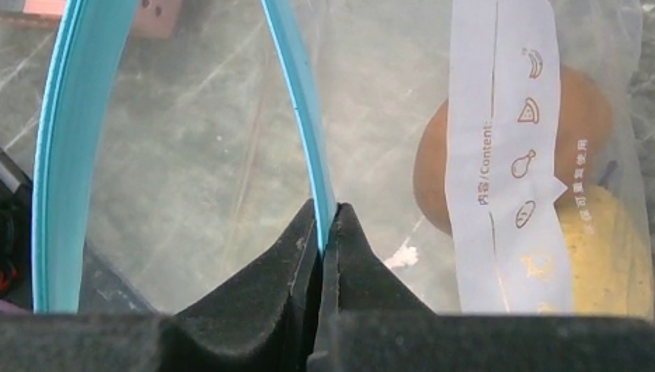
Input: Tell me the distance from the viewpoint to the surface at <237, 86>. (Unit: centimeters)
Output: 42 cm
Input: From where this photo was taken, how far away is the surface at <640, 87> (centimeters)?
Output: 30 cm
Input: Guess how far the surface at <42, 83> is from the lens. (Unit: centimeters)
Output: 50 cm
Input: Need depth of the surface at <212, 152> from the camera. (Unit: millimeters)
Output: 416 mm
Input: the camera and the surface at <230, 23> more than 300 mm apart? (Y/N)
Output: Y
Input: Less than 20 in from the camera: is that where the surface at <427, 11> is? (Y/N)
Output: Y
